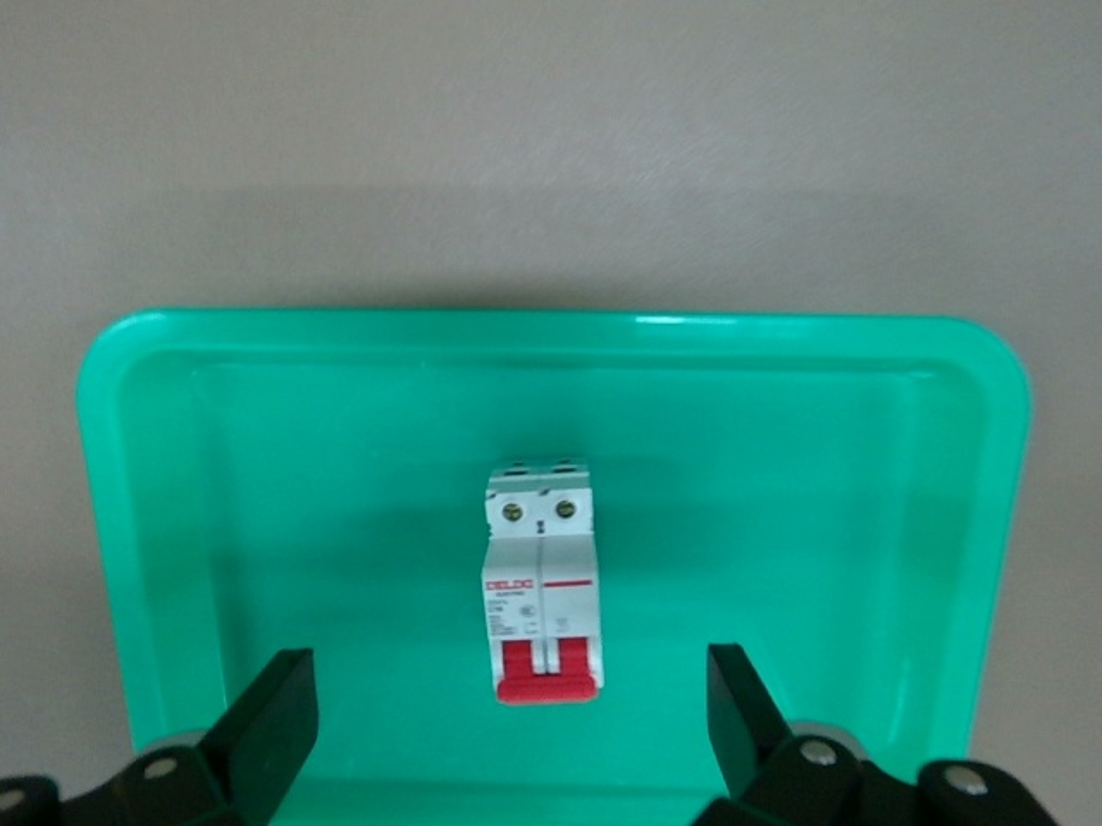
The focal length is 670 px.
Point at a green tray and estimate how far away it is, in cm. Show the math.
Position in the image: (775, 484)
Edge pixels: (104, 567), (1002, 567)
Apparent span = 1002 - 104 = 898 px
Actual span ~ 33.2 cm
Depth = focal length * actual span / apparent span = 670 * 33.2 / 898 = 24.8 cm
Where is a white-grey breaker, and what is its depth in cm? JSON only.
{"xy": [546, 582], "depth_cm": 21.2}
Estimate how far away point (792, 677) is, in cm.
28.5
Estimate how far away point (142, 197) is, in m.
0.242
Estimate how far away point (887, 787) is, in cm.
10.2
